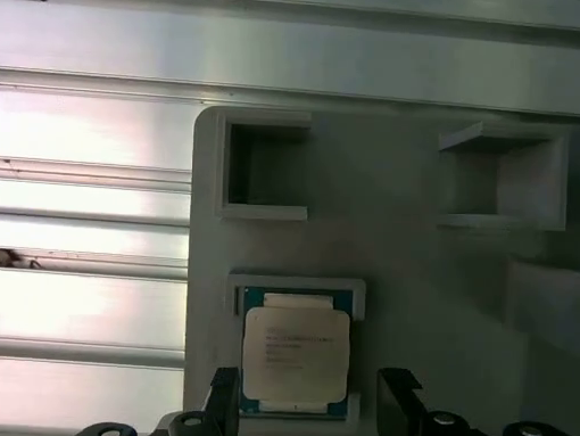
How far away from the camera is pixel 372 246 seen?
0.196 metres

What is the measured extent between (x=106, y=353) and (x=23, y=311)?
0.135 ft

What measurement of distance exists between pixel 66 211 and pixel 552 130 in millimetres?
198

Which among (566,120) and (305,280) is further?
(566,120)

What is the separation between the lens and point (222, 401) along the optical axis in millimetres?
123

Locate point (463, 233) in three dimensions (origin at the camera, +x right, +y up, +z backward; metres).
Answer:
(0.076, -0.007, -0.198)

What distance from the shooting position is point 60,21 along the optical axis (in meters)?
0.193

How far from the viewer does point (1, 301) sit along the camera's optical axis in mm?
196

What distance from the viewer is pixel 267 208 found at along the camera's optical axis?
0.511ft

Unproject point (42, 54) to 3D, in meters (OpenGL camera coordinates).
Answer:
(-0.109, 0.072, -0.193)

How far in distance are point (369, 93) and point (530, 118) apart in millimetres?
75

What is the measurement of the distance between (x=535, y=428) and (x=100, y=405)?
0.566 ft

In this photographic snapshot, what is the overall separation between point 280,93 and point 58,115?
0.322 feet

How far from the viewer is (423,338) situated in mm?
199

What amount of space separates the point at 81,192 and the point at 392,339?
15.1cm

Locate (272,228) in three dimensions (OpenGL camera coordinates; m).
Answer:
(-0.008, -0.004, -0.193)

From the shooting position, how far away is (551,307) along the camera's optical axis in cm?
17.2

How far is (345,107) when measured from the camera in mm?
201

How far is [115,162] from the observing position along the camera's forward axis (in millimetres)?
196
